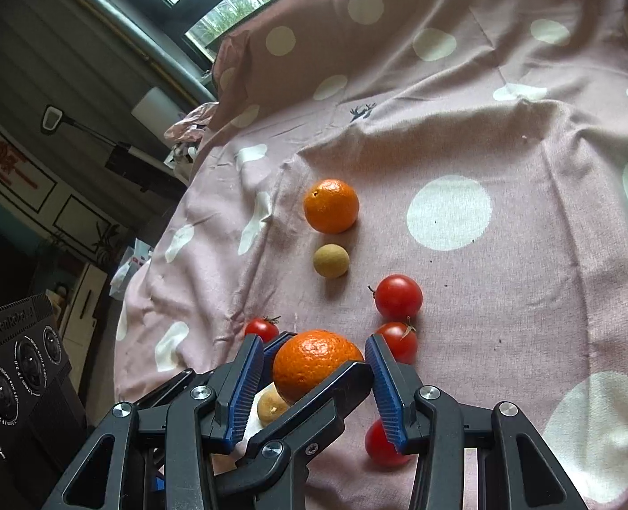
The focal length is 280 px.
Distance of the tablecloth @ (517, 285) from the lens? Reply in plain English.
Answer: Somewhere near 13.3 cm.
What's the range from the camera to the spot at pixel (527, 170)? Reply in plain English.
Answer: Somewhere near 15.9 cm.
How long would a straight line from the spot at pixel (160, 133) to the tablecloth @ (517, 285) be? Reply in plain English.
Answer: It's about 125.7 cm.
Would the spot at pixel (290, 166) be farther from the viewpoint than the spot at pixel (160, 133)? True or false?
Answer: false
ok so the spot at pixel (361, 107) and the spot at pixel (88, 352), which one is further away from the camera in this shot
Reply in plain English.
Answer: The spot at pixel (88, 352) is farther.
